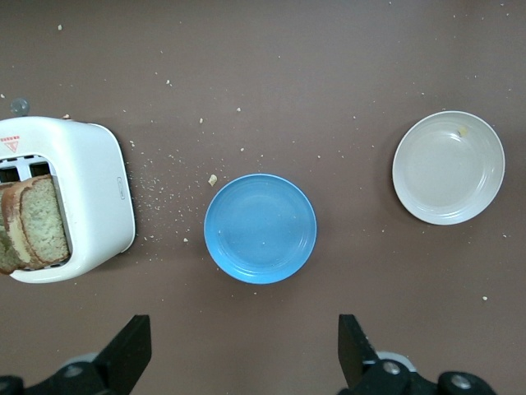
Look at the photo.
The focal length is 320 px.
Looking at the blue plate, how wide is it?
About 19.7 cm

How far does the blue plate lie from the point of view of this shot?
About 57.6 cm

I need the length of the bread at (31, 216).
About 10.6 cm

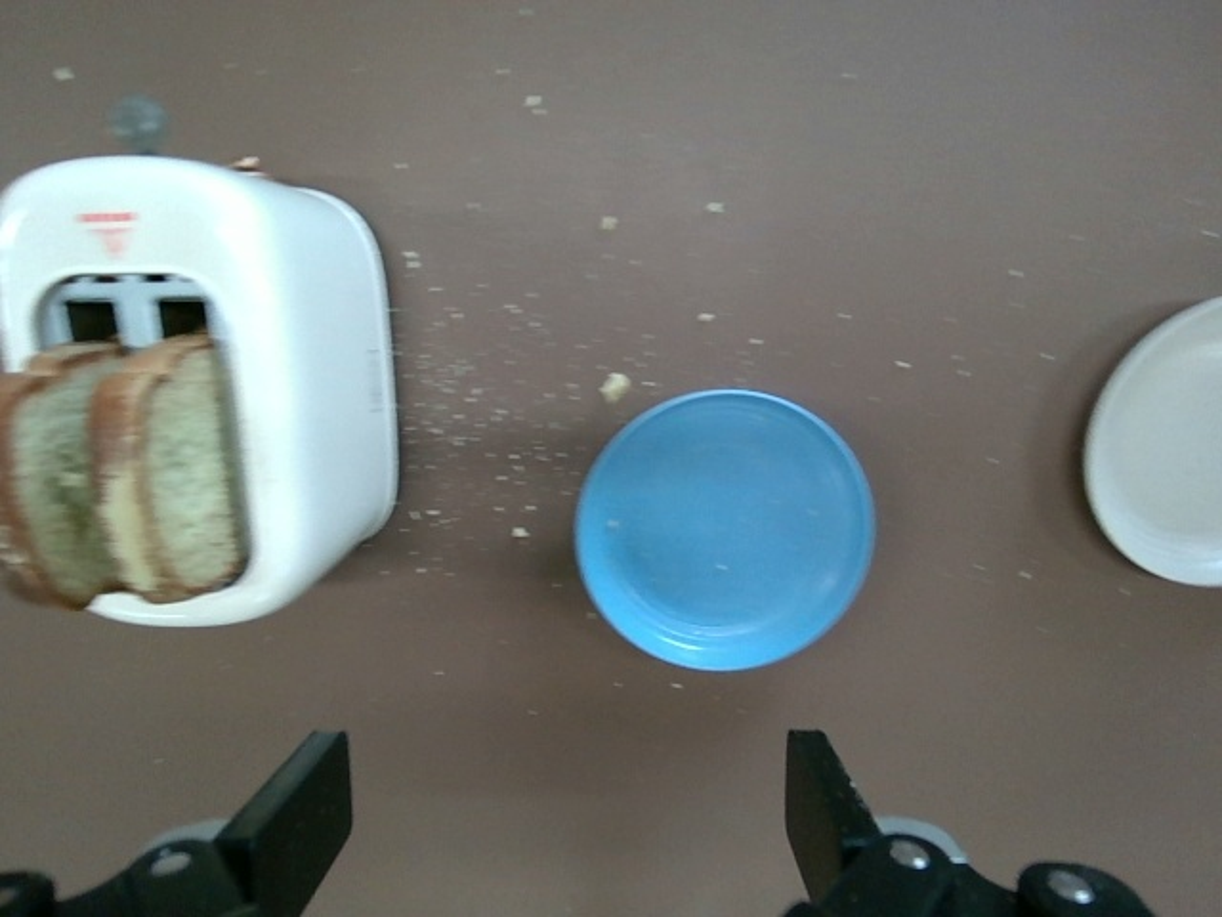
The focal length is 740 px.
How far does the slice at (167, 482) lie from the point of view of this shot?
About 30.4 cm

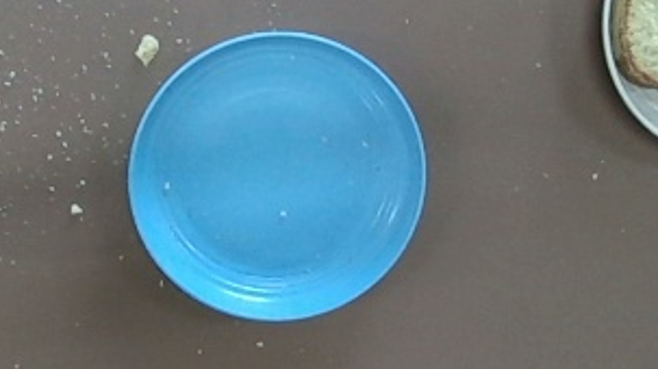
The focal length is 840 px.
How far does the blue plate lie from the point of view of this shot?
About 57.6 cm

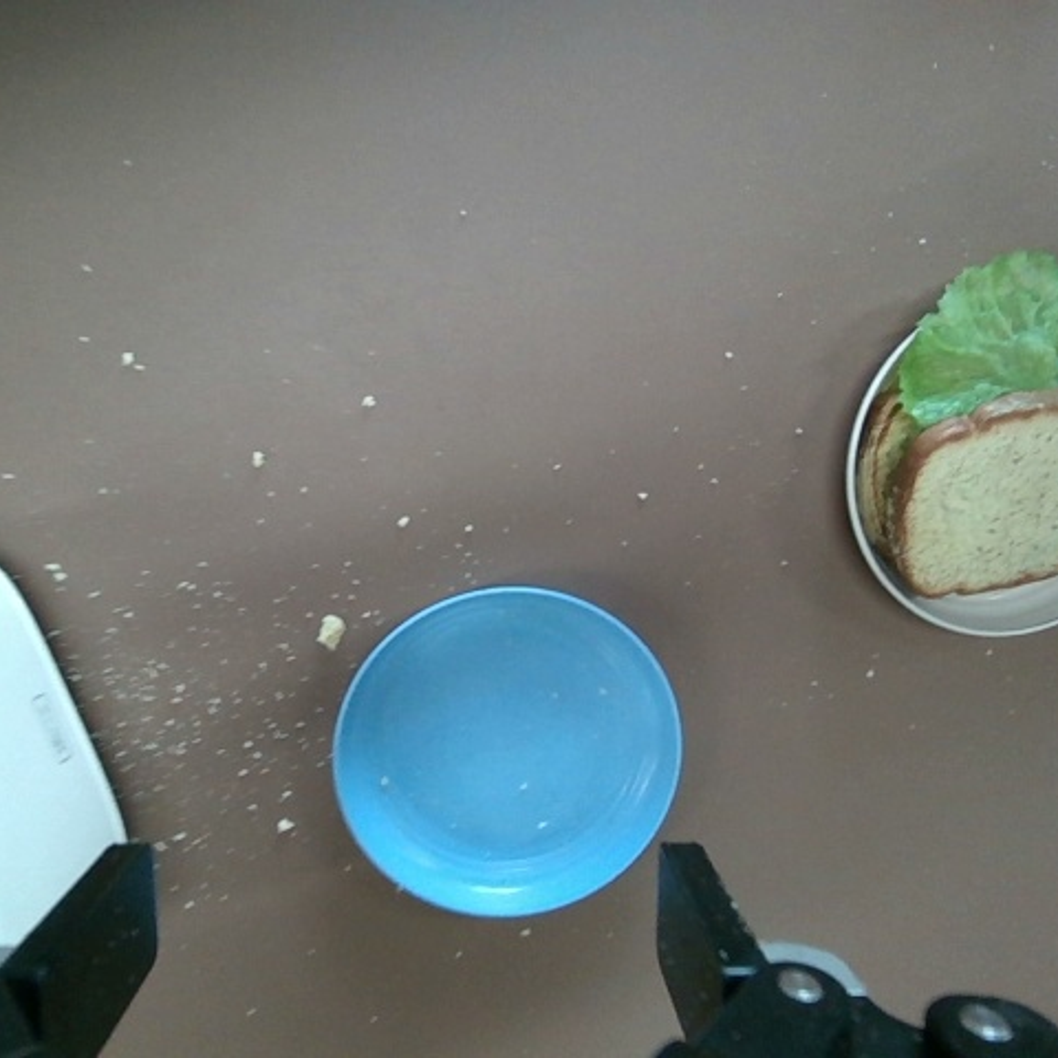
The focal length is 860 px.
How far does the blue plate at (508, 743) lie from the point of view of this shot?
About 50.1 cm

